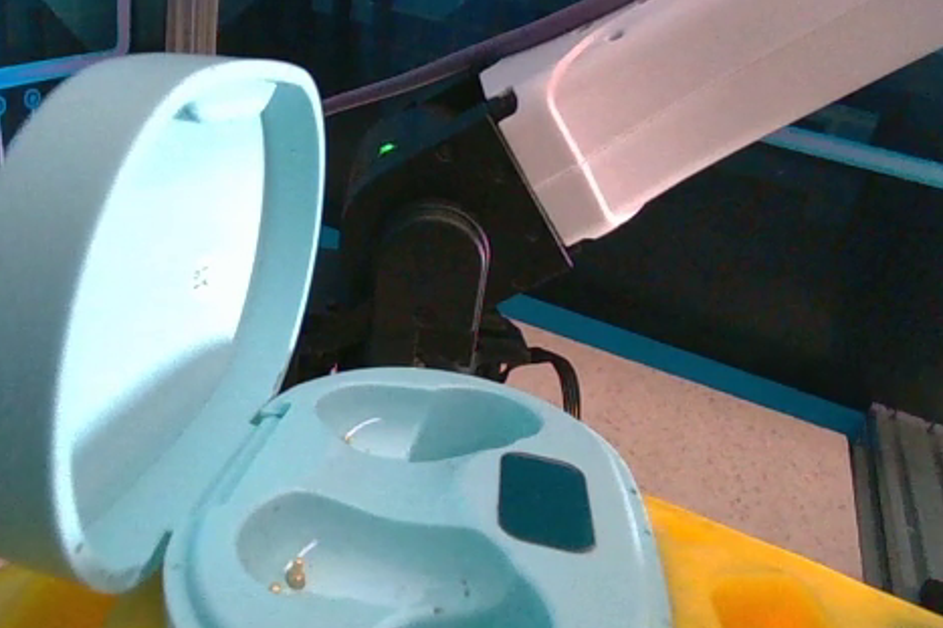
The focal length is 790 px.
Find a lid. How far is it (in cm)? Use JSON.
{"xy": [138, 259], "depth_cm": 6.8}
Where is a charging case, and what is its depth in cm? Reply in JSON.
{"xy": [398, 552], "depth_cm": 6.2}
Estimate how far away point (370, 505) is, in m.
0.06
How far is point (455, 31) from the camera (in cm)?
72.5
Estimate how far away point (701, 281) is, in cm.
70.5
